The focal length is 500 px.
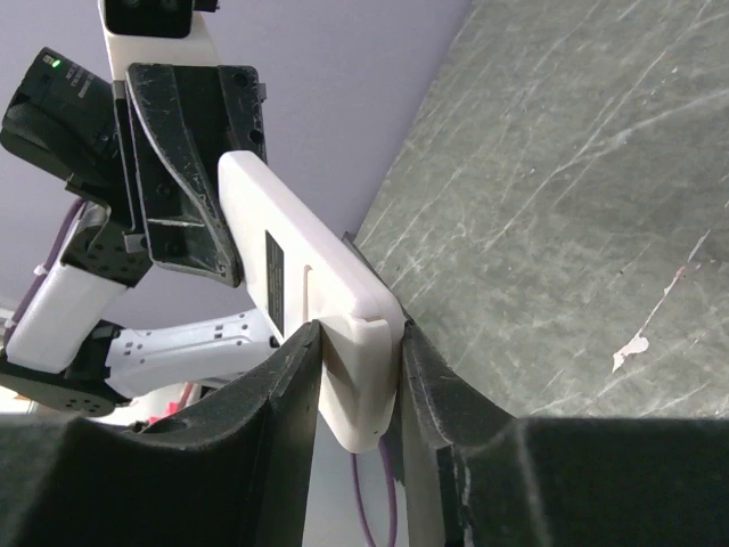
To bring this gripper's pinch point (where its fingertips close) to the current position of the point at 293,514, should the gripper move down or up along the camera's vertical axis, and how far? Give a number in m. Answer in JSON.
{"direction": "down", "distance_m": 0.029}

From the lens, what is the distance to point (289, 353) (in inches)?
4.49

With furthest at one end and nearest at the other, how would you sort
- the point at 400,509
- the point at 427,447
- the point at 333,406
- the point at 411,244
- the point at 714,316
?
1. the point at 411,244
2. the point at 400,509
3. the point at 714,316
4. the point at 333,406
5. the point at 427,447

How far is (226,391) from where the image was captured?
93mm

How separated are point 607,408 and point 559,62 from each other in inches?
13.84

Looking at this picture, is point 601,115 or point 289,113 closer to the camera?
point 601,115

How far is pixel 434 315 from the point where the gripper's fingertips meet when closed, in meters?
0.41

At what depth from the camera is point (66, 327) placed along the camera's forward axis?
455 millimetres

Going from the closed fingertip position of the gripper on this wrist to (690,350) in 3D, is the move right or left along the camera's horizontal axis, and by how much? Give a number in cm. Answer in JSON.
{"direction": "right", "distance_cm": 20.9}

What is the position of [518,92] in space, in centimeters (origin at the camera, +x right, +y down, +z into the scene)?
(17.2, -20.1, 54.3)

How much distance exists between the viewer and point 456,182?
599mm

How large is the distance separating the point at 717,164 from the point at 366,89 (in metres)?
0.51

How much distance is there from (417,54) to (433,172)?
21.2 centimetres

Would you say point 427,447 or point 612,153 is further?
point 612,153

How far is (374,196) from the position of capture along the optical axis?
0.82 m

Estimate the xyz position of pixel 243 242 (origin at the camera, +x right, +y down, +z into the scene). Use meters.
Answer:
(-0.051, -0.013, 0.209)

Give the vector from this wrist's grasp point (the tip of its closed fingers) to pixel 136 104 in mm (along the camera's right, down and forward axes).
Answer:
(-108, -99, 89)

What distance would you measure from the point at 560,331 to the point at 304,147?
19.24 inches

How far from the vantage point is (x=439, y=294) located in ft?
1.83

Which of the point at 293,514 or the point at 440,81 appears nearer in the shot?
the point at 293,514

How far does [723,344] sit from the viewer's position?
291 millimetres

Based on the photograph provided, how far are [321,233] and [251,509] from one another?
9.9 cm

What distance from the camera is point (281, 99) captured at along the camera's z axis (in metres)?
0.71

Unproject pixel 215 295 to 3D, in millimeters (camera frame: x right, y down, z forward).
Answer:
(-236, 35, 792)

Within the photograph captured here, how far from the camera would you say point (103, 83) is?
310mm

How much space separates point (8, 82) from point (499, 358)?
2.149ft

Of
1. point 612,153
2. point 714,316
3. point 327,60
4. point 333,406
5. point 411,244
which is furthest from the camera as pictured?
point 327,60
